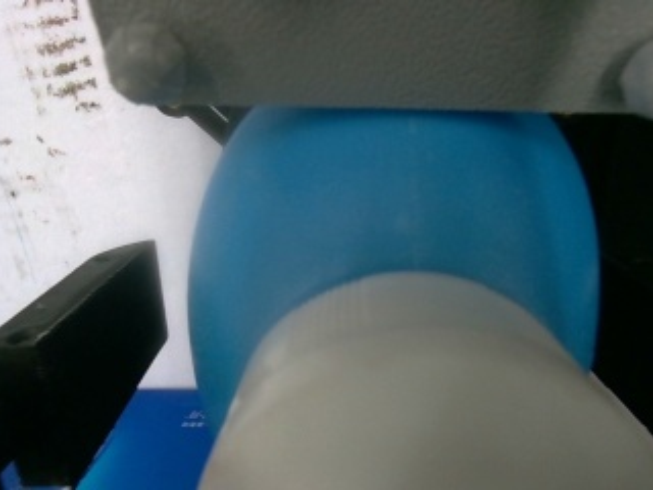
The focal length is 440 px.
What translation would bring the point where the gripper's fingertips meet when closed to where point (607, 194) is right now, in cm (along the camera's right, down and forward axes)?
(26.1, -5.5, 31.2)

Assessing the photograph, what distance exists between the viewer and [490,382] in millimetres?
49

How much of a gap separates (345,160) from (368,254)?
0.015 m

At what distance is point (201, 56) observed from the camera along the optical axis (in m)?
0.060

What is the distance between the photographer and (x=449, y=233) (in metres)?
0.066

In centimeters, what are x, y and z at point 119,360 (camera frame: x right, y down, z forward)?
(-4.1, 2.3, 8.6)

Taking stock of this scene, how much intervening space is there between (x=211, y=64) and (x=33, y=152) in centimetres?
25.6

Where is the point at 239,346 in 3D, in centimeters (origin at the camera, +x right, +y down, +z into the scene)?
(-1.4, 1.7, 7.3)

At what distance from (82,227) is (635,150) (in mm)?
457

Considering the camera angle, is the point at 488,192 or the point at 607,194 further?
the point at 607,194

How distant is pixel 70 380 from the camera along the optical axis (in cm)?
7.2

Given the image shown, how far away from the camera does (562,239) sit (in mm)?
73

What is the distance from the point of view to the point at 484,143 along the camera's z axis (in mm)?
68

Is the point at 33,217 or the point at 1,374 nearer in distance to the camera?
the point at 1,374

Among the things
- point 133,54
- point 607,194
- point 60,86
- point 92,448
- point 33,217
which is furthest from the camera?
point 607,194

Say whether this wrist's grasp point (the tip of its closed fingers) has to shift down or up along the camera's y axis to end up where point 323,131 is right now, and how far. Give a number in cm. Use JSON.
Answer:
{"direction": "up", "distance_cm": 2.5}

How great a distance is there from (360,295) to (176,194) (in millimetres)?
226

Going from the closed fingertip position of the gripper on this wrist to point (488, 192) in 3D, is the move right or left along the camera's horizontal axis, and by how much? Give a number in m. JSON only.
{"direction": "right", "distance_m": 0.017}

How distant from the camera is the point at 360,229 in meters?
0.067

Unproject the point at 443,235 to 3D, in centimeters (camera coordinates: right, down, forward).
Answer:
(1.7, -0.1, 6.6)

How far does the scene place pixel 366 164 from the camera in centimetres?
6.7

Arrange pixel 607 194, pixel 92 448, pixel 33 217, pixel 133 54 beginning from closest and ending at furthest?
pixel 133 54, pixel 92 448, pixel 33 217, pixel 607 194

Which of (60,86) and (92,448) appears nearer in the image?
(92,448)

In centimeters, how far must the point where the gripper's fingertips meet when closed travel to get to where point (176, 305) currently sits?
20.6

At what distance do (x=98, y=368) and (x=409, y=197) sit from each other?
0.063 m

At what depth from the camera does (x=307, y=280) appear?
6.8cm

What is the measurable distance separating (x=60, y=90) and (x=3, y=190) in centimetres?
7.6
